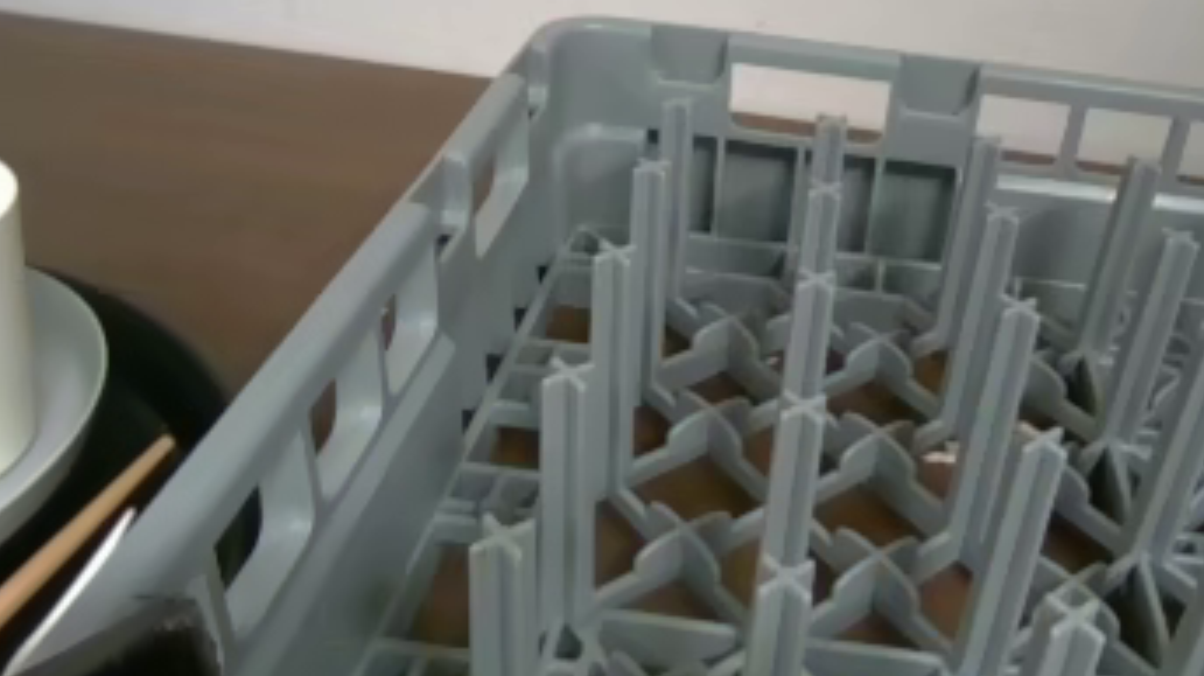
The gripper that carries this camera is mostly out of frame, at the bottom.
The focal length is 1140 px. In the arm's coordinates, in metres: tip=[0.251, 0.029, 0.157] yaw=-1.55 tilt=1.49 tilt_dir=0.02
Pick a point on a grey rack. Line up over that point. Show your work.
Grey rack: at (852, 481)
Where the gripper would land: below the picture
Offset right in the picture ~ 0.040 m
Offset up in the picture ~ 0.206 m
Picture right, in the arm's axes = (cos(yaw), sin(yaw)) = (cos(-1.55), sin(-1.55)) = (0.021, -1.000)
Picture up, in the arm's axes = (-sin(yaw), cos(yaw)) = (1.000, 0.021)
Move = offset right * picture right + offset up * picture up = 0.040 * (0.021, -1.000) + 0.206 * (1.000, 0.021) = (0.207, -0.036) m
Goal = tip + move = (0.251, 0.029) + (0.207, -0.036) = (0.458, -0.007) m
Length of the move = sqrt(0.207**2 + (-0.036)**2) = 0.210 m
Lined up already (within 0.02 m)? 0.210 >= 0.02, so no
